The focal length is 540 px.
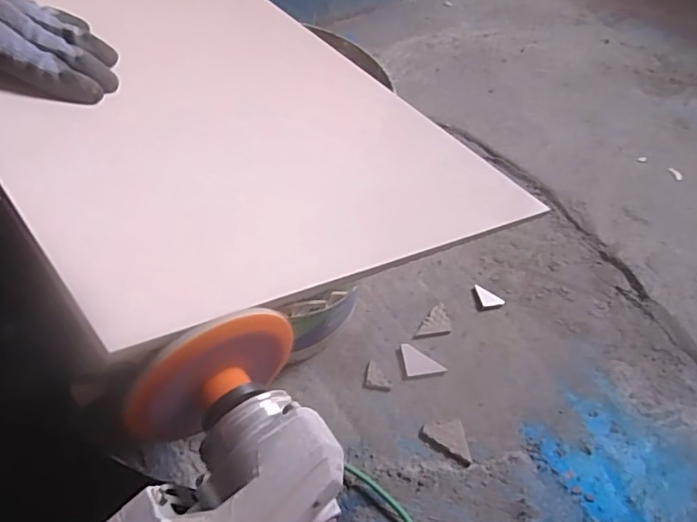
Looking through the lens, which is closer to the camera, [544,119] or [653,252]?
[653,252]

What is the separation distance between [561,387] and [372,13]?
1.022 m

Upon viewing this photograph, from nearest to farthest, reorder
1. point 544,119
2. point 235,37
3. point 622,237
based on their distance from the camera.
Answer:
point 235,37 < point 622,237 < point 544,119

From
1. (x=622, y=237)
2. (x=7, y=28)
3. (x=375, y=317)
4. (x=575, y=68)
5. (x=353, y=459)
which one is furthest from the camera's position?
(x=575, y=68)

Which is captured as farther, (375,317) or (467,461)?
(375,317)

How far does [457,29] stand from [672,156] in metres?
0.609

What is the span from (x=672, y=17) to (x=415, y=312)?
1.179m

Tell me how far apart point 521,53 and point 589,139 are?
32.9 centimetres

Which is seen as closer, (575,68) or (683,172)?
(683,172)

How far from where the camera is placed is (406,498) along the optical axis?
0.664 metres

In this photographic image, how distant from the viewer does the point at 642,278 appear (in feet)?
2.840

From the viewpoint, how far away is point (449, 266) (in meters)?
0.886

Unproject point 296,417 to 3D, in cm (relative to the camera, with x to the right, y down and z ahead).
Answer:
(-1.9, 5.9, 20.5)

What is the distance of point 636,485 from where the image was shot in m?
0.677

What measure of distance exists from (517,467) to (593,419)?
0.137 m

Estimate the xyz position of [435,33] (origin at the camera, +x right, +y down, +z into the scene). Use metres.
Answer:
(0.219, -0.567, 1.312)

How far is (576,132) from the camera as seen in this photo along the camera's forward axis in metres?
1.098

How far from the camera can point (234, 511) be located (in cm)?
18.6

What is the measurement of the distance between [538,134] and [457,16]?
47.8 cm

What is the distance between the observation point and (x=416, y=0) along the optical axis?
1.424 metres

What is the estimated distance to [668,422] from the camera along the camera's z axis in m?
0.729

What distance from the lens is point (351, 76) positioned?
58.0cm

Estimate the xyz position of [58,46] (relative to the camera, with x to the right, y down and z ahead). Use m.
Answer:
(-0.166, -0.124, 0.313)
